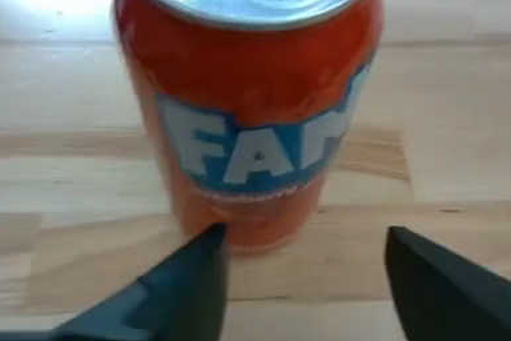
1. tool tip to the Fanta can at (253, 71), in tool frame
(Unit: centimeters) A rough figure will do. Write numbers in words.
One centimetre to the left, then four centimetres up, then one centimetre back.
